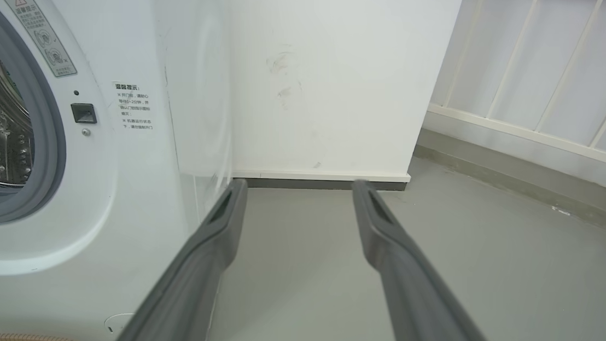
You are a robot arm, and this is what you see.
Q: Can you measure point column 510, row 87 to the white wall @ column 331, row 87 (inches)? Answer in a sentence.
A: The white wall @ column 331, row 87 lies at a distance from point column 510, row 87 of about 39.5 inches.
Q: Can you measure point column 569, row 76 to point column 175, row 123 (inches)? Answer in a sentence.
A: Point column 175, row 123 lies at a distance from point column 569, row 76 of about 63.4 inches.
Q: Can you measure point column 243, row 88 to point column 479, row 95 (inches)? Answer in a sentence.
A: Point column 479, row 95 lies at a distance from point column 243, row 88 of about 48.1 inches.
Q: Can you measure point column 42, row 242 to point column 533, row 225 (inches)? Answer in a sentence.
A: Point column 533, row 225 lies at a distance from point column 42, row 242 of about 55.1 inches.
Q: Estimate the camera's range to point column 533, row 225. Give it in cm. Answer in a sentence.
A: Along the camera's viewing axis, point column 533, row 225 is 100.7 centimetres out.
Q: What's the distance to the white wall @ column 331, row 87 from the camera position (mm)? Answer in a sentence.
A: The camera sees the white wall @ column 331, row 87 at a depth of 902 millimetres.
